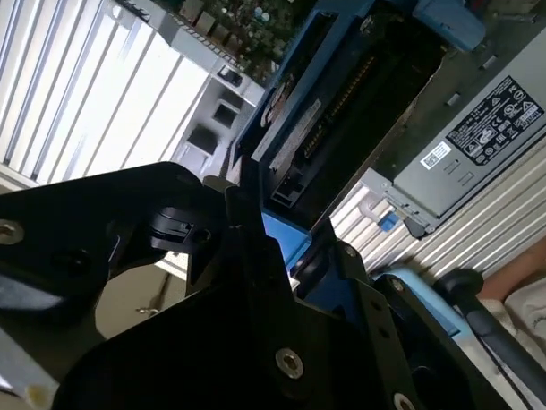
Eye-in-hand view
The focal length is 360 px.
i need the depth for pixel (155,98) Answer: 45.7 cm
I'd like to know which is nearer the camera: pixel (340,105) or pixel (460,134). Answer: Pixel (340,105)
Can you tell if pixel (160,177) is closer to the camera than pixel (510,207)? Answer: Yes
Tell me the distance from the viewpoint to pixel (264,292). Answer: 7.8 cm
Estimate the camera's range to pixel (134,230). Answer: 9.2 cm
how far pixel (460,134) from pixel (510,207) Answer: 30.8 cm
